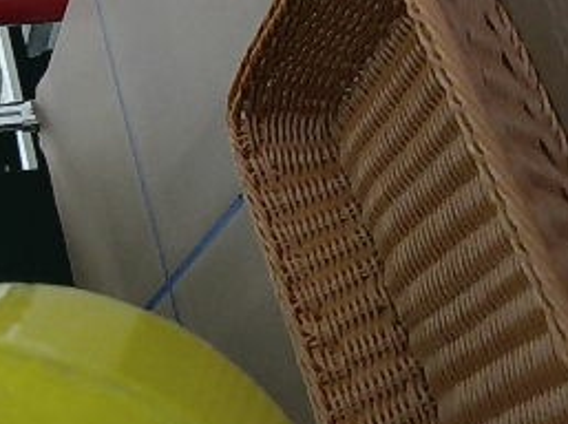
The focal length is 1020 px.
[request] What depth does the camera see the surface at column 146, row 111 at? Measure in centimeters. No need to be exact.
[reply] 104 cm.
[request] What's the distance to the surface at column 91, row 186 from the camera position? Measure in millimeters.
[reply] The camera is 1294 mm from the surface at column 91, row 186.
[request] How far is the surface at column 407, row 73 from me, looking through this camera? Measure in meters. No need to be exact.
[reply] That's 0.58 m.
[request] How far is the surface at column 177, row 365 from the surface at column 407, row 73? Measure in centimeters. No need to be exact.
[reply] Estimated: 48 cm.
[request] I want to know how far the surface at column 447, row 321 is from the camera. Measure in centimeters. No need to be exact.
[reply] 58 cm, roughly.
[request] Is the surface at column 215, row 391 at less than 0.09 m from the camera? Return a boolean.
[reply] false
